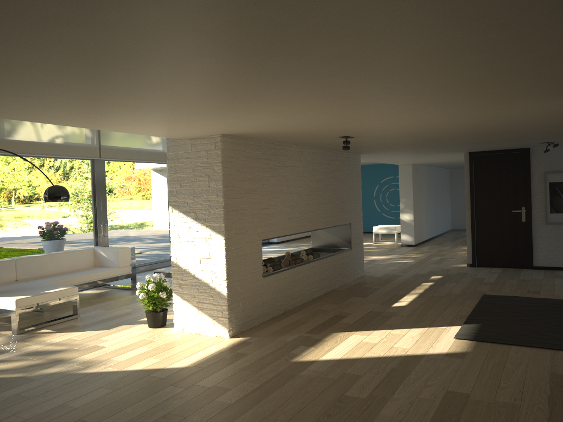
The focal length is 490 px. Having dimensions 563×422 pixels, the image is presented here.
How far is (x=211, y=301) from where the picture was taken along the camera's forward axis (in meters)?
4.75

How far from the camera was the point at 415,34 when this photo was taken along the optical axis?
6.14ft

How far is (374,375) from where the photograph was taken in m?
3.60

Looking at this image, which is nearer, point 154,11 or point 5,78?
point 154,11

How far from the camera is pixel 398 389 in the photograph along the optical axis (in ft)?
10.9

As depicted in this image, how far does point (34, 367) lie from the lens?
4.04 m

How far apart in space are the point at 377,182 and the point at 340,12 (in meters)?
14.1

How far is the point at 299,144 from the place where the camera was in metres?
5.85

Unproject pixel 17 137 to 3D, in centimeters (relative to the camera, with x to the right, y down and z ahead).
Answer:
(-382, -97, 706)

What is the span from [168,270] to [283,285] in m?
2.33

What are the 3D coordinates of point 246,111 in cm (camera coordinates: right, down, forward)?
(-25, -66, 344)

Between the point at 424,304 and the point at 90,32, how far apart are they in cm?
499

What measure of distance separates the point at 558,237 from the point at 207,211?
5847mm

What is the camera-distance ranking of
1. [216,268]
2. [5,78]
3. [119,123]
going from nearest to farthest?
[5,78] < [119,123] < [216,268]

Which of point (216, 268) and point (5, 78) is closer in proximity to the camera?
point (5, 78)

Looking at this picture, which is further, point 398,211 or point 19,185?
point 398,211

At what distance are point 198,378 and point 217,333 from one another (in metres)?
1.07

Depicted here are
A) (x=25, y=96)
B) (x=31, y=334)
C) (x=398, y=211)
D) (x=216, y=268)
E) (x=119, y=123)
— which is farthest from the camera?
(x=398, y=211)

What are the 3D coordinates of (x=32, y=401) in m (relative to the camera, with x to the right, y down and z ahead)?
(-1.72, 1.36, 3.36)

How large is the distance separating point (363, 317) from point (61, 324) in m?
3.35

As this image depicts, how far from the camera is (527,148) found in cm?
778

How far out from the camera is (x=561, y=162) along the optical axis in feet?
24.9

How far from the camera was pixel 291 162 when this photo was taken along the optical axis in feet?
19.1
